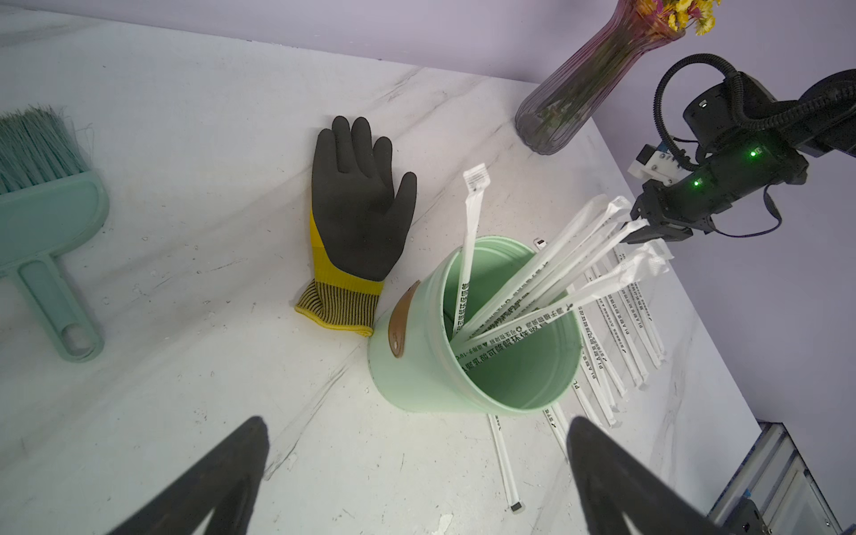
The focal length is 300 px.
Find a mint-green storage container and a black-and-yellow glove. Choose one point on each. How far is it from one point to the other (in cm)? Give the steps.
Mint-green storage container: at (423, 381), depth ≈ 20.2 cm
Black-and-yellow glove: at (361, 218), depth ≈ 32.5 cm
Gap across the image ≈ 13.7 cm
Depth gap = 32.5 - 20.2 = 12.3 cm
Straight-line distance = sqrt(gap across the image^2 + depth gap^2) = sqrt(13.7^2 + 12.3^2) = 18.4 cm
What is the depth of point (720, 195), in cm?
37.7
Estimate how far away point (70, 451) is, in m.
0.195
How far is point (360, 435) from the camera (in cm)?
26.7
